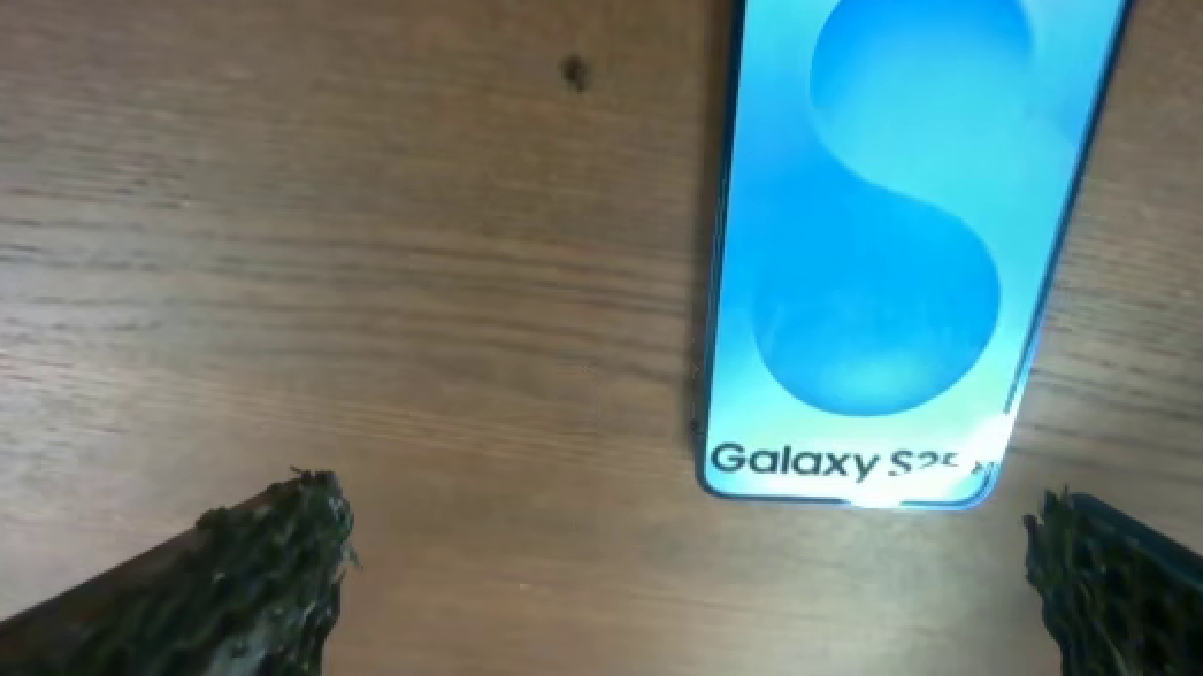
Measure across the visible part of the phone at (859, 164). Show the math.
Real size: about 7.6 cm
Edges: (723, 151), (1077, 186)
Size in the image = sqrt((1077 - 723)^2 + (186 - 151)^2) = 356 px
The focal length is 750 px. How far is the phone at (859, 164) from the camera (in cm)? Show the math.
Distance from the camera = focal length * real size / size in the image = 750 * 7.6 / 356 = 16.0 cm
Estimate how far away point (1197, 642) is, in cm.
7.0
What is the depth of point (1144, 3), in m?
0.153
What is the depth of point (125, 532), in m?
0.198
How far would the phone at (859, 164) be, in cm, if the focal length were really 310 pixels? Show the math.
Distance from the camera = focal length * real size / size in the image = 310 * 7.6 / 356 = 6.6 cm
